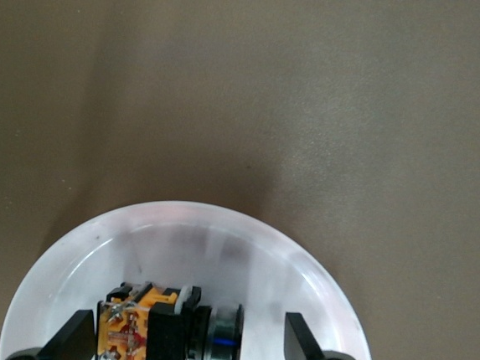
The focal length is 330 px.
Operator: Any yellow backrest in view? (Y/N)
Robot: N
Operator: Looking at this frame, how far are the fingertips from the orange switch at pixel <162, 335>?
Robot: roughly 0.028 meters
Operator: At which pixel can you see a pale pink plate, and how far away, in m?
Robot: <195, 218>, 0.157 meters
